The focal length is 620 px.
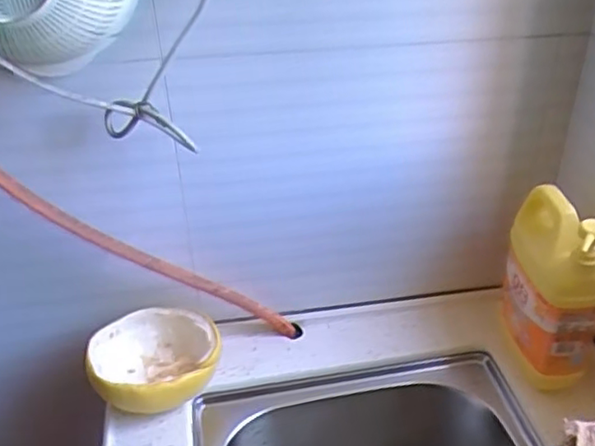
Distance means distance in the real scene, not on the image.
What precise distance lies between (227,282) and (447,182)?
0.308 metres

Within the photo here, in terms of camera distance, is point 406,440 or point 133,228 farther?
point 406,440

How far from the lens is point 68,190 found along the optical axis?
68.3cm

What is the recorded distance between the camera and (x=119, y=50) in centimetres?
58.9

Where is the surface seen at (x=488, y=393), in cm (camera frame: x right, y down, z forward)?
(23.6, 21.2, 75.1)

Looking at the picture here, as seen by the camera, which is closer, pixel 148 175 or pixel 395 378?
pixel 148 175

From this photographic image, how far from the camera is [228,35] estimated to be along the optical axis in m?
0.595

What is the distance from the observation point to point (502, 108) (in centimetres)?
70.6

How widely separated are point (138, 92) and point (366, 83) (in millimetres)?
240

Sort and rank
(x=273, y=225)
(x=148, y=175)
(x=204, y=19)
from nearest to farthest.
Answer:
(x=204, y=19), (x=148, y=175), (x=273, y=225)

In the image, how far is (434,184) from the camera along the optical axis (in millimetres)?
763

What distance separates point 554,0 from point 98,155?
0.512m

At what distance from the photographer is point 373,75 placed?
2.175 ft

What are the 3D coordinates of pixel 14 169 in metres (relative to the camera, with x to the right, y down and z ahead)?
(-0.295, -0.056, 0.660)

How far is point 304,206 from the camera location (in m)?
0.754

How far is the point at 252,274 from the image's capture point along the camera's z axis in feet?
2.625

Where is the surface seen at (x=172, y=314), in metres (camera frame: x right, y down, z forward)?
(-0.154, 0.113, 0.769)

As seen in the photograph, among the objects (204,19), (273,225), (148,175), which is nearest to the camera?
(204,19)

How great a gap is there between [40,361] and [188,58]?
0.462 m

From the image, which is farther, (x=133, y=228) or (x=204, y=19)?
(x=133, y=228)

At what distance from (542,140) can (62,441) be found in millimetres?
781

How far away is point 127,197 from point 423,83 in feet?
1.159

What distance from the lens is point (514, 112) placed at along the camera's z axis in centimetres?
71.2
